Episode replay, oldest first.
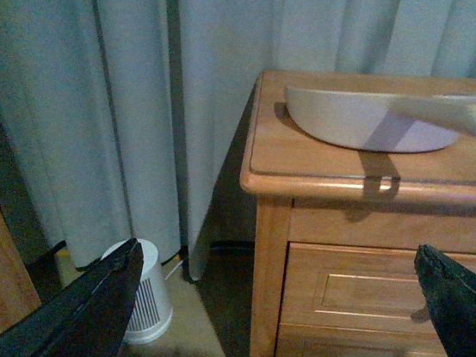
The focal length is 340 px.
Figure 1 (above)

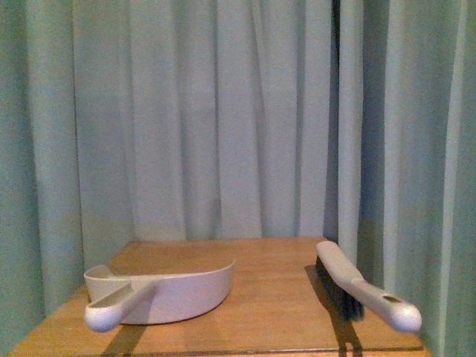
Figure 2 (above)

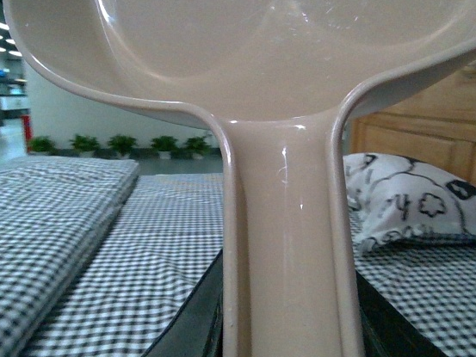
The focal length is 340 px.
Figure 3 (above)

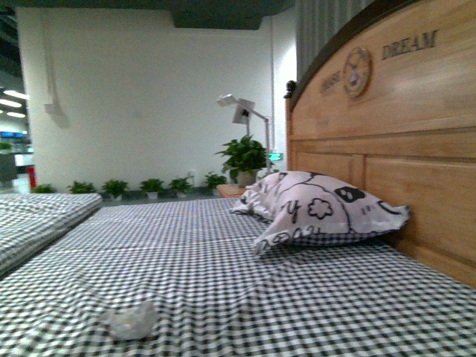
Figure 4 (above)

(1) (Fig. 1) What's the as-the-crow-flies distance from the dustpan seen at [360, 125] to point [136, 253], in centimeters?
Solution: 29.1
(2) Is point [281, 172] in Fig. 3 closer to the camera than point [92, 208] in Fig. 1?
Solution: yes
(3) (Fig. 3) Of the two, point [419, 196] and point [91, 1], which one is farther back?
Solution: point [419, 196]
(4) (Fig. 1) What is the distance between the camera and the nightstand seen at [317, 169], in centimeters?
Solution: 32.9
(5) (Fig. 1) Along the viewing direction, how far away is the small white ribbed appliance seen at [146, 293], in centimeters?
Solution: 66.8
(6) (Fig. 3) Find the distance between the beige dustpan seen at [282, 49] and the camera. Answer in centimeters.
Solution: 16.1
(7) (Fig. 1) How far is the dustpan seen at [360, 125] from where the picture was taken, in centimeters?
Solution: 33.6
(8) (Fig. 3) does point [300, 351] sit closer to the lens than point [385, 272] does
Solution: yes
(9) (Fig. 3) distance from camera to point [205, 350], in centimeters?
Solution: 6.4
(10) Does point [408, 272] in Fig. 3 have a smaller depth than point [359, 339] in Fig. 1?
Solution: no
